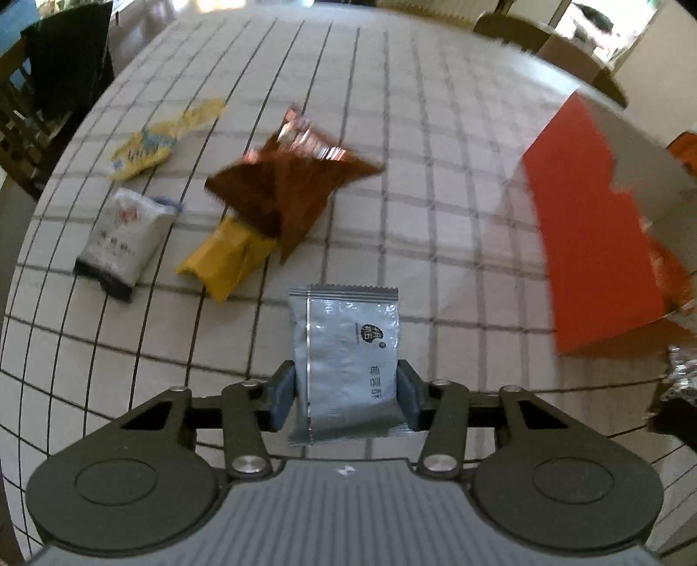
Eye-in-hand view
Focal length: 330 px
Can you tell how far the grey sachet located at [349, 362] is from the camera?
12.9 cm
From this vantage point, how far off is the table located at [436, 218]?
24.0 cm
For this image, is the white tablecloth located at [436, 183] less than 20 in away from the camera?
yes
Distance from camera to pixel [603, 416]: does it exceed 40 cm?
no
